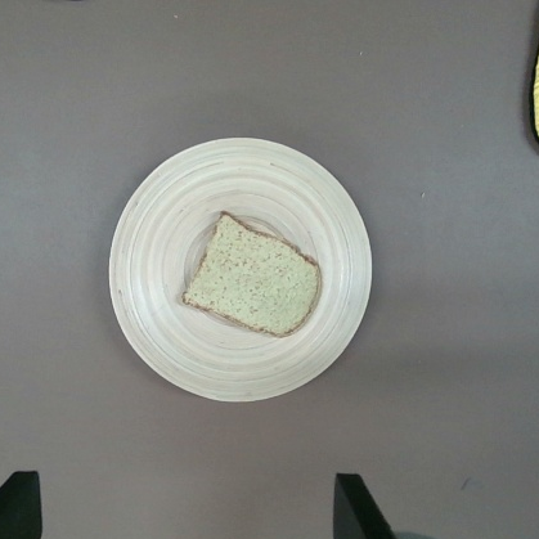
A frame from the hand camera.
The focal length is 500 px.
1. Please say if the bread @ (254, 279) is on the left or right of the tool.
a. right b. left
a. right
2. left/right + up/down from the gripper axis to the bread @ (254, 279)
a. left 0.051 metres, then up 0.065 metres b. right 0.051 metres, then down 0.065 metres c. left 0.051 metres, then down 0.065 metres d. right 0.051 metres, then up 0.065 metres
d. right 0.051 metres, then up 0.065 metres
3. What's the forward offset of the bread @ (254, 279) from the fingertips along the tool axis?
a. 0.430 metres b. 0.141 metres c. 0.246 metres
a. 0.430 metres
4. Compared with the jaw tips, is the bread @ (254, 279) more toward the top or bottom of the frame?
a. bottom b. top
b. top
